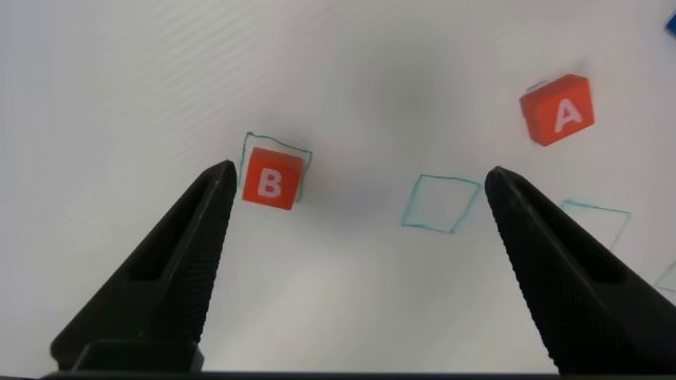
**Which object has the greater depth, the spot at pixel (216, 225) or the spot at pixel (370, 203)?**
spot at pixel (370, 203)

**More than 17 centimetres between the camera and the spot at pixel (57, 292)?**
yes

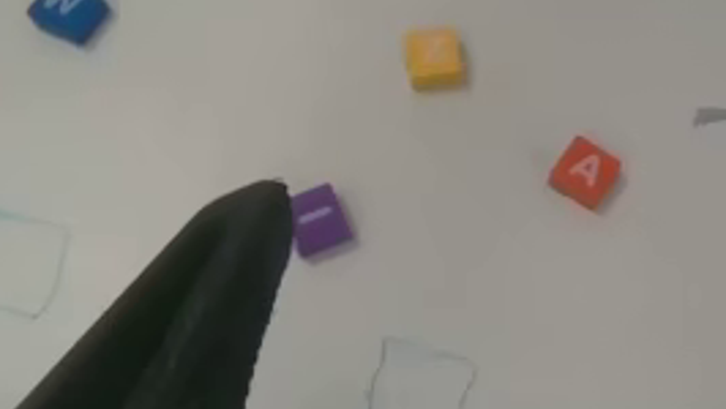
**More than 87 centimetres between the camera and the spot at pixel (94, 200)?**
no

